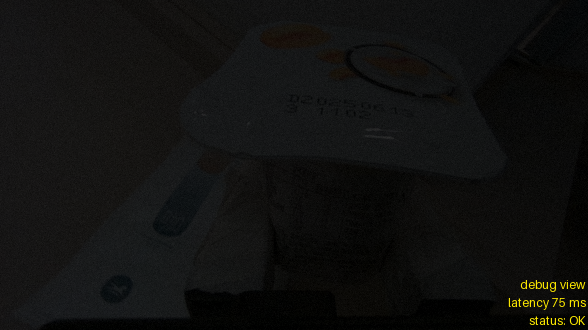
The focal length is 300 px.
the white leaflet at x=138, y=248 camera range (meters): 0.146
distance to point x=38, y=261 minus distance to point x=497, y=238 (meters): -0.081
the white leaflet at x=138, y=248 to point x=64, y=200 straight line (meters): 0.051
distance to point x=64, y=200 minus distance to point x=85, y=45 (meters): -0.079
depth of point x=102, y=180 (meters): 0.168
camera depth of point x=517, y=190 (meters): 0.257
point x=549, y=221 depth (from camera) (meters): 0.244
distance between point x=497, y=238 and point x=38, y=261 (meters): 0.277
